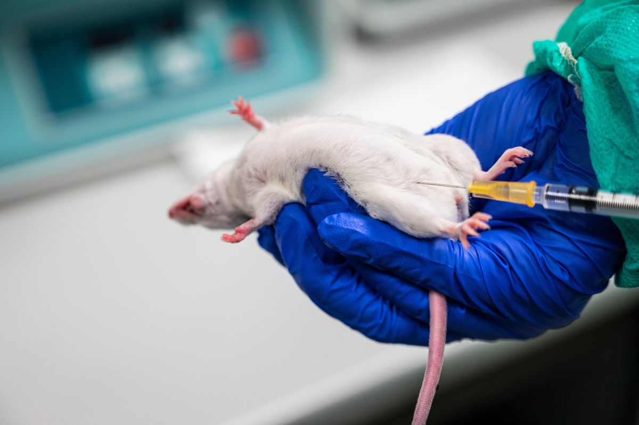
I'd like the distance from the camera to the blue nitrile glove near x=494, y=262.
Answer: Roughly 242 mm from the viewpoint.
